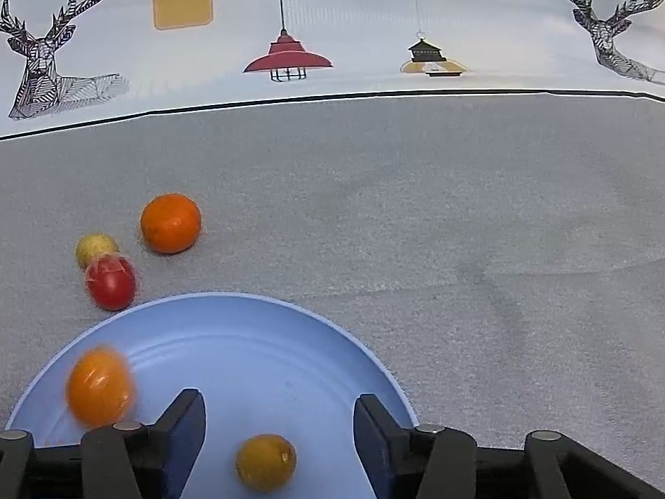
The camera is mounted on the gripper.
Euclidean distance the orange seen at (170, 220) to the small round fruit seen at (100, 385) (centimetres) = 12.8
depth order the small round fruit seen at (100, 385) vs the orange seen at (170, 220) - farther = orange
gripper opening for the orange seen at (170, 220) (centimetres) = 3.9
